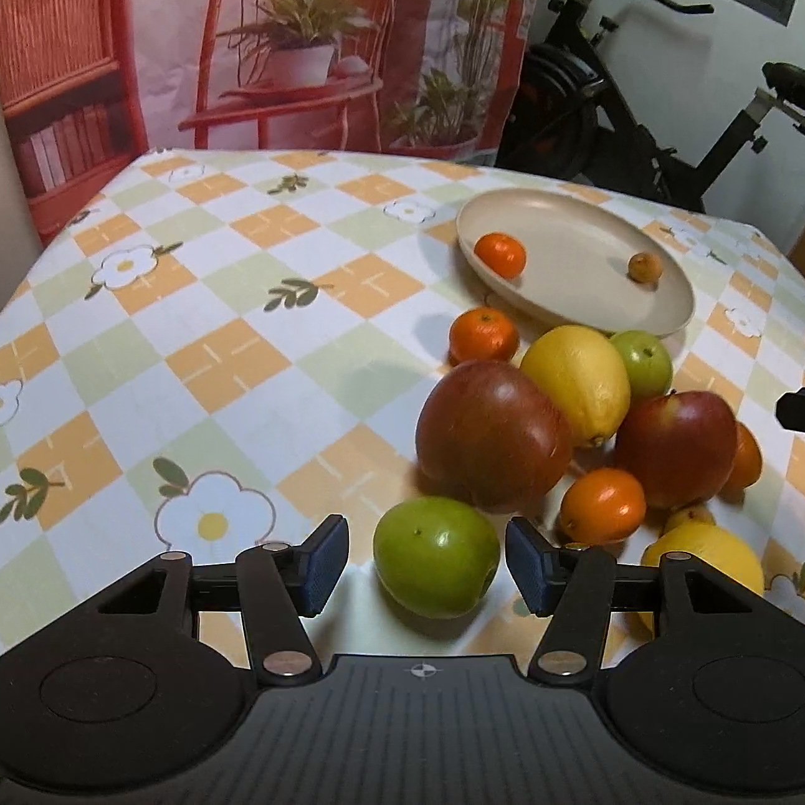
Exceeds 0.057 m in width: the small tangerine at pixel (500, 254)?
=> no
Give me the direct distance from the loose tangerine at pixel (484, 335) to the green fruit at pixel (437, 556).
=> Roughly 0.132 m.
what is distance of the green apple to the camera
=> Depth: 0.237 m.
Please tell me the depth of the exercise bike as seen from the camera.
=> Estimated at 1.040 m.
Is the beige plate farther from the camera than the lemon, or is it the other way around?
=> That would be the beige plate.
